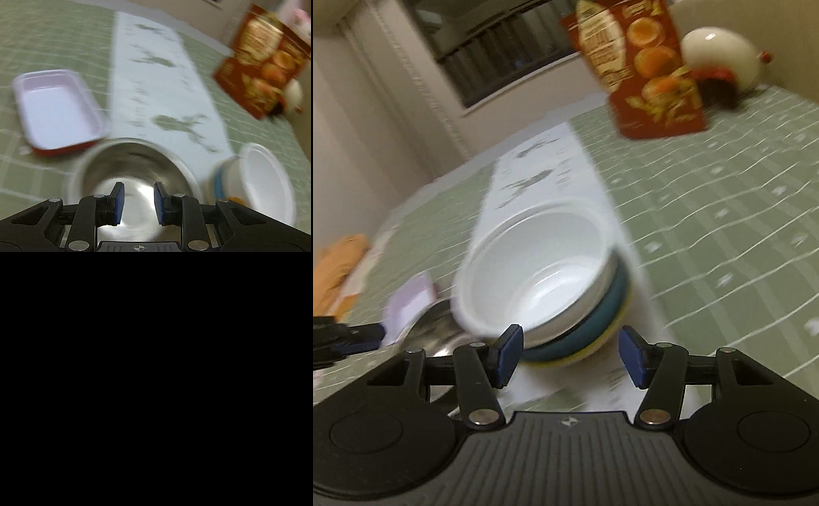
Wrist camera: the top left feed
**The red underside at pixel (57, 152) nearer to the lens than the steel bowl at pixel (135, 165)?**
yes

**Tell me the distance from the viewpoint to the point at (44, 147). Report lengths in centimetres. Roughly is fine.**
23 centimetres

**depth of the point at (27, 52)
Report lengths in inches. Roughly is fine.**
15 inches

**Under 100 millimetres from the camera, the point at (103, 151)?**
no

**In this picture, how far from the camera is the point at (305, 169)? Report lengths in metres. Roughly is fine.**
0.63 metres

